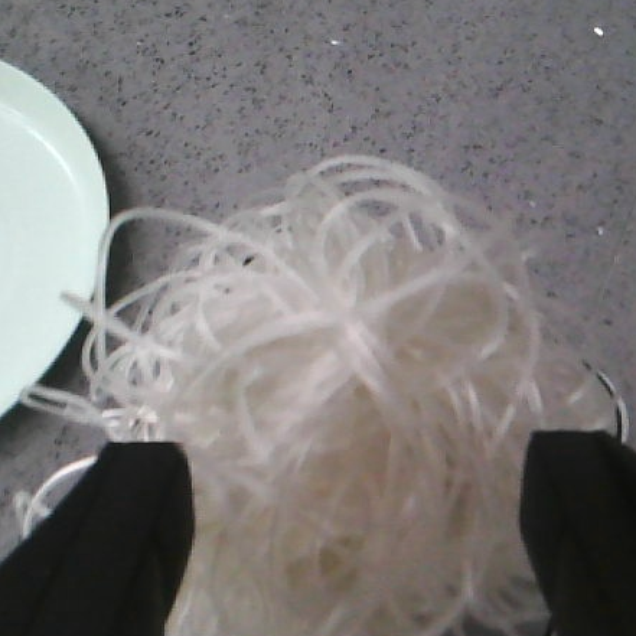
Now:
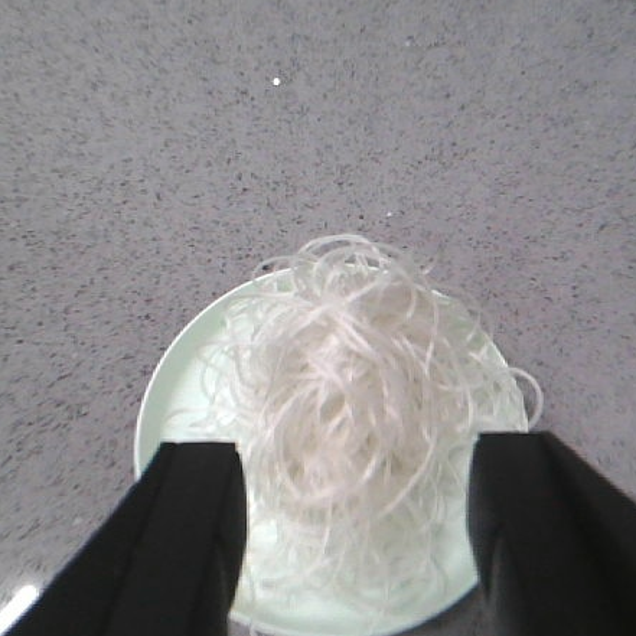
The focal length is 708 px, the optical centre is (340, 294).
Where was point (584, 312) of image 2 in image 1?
[200, 72]
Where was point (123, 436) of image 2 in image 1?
out of view
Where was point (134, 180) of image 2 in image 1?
out of view
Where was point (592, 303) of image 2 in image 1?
[209, 62]
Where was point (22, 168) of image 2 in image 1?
out of view
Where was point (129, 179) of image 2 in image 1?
out of view
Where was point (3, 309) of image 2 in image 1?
out of view
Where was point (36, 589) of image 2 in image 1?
out of view
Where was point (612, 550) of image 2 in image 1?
on the gripper
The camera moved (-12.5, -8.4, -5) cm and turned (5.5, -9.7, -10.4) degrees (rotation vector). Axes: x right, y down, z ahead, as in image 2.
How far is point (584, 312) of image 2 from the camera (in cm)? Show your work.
Same point in image 1: (200, 72)
Lens distortion: small
Without the rotation = (200, 72) rotated by (-5.5, 9.7, 10.4) degrees = (358, 137)
Disparity in x = 358 - 584 = -226 px
Pixels from centre = 358 - 340 = 18 px
Depth = (focal length * move right - pixels from centre * move ahead) / disparity = (708 * (-12.5) - 18 * (-5)) / (-226) = (-8850 - (-90)) / (-226) = -8760 / (-226) = 38.8 cm
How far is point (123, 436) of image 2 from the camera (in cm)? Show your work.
Same point in image 1: out of view, so can't triangulate
Estimated depth ~ 35.1 cm
